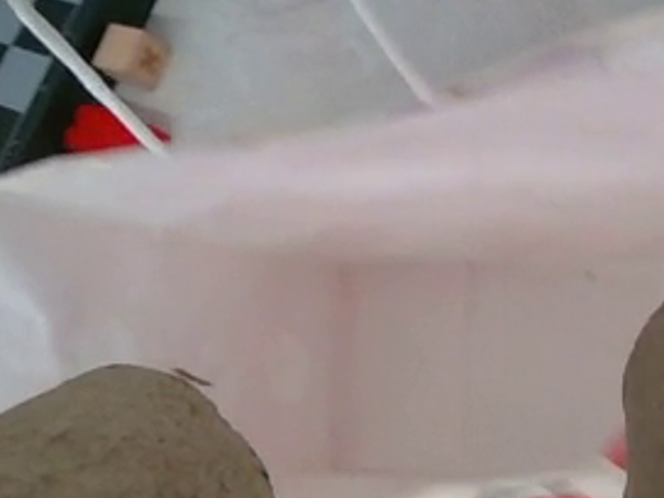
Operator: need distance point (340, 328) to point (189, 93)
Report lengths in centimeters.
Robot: 21.0 cm.
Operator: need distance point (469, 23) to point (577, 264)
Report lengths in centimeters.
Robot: 17.1 cm.
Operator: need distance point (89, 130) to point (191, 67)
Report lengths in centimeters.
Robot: 7.7 cm.
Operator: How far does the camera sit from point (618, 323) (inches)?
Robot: 17.6 in.
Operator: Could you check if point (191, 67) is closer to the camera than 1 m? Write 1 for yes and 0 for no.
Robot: 1
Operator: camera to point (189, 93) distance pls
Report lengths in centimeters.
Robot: 63.6 cm.
